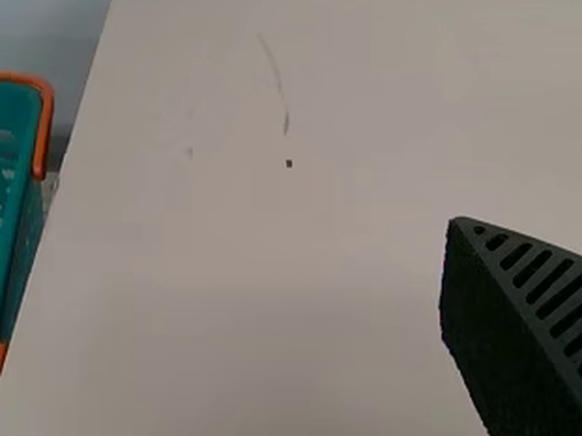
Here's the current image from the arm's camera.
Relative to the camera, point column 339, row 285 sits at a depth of 0.36 meters.
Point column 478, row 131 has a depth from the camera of 0.45 meters.
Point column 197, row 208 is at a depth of 0.39 meters.
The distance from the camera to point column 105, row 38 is 0.49 meters.
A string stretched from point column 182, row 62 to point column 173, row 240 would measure 0.15 meters.
